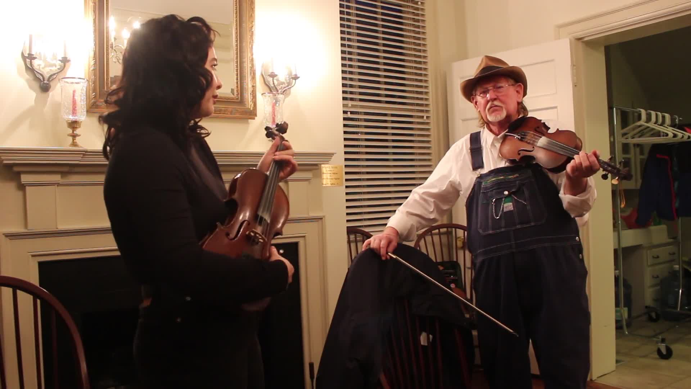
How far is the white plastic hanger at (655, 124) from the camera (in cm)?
401.2
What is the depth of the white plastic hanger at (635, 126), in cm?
410.9
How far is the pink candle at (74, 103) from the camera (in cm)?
220.9
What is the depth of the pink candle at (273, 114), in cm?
270.1
